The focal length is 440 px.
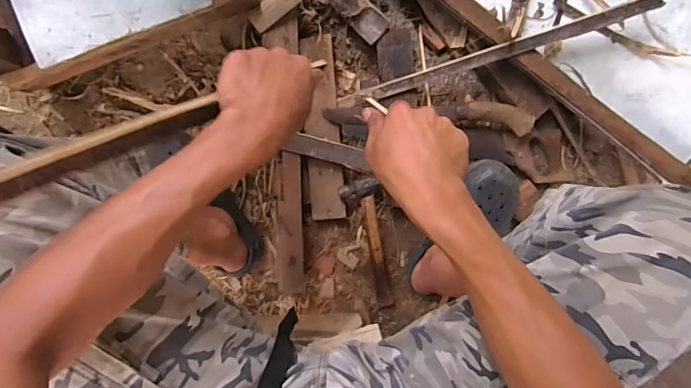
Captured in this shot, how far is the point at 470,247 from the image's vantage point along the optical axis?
13.97 inches

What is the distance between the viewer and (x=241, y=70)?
390 mm

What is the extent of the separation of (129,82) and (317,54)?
345mm

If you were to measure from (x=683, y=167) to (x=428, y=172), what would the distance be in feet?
2.033

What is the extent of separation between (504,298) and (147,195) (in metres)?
0.292

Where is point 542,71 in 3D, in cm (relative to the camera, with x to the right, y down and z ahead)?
(32.7, -20.4, 72.8)

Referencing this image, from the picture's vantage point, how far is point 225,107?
385 millimetres

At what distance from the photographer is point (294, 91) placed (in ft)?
1.305

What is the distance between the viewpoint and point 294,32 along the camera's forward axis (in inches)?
29.67

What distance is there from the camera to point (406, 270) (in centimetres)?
85.1

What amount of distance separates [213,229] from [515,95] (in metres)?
0.553

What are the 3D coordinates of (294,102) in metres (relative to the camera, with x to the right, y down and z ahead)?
(-0.046, -0.083, 0.399)

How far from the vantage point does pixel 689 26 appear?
0.728m

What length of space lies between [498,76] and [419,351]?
0.513 meters

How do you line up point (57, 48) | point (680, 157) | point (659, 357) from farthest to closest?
point (680, 157) > point (57, 48) > point (659, 357)

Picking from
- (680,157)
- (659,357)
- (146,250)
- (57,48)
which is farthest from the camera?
(680,157)

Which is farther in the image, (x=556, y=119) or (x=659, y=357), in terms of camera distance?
(x=556, y=119)

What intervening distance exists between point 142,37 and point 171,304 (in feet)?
1.552

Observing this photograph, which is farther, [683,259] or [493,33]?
[493,33]

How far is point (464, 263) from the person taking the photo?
0.356 m

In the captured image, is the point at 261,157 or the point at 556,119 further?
the point at 556,119

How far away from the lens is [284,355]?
506 millimetres

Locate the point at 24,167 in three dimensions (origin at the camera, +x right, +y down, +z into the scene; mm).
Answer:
(-211, -17, 288)
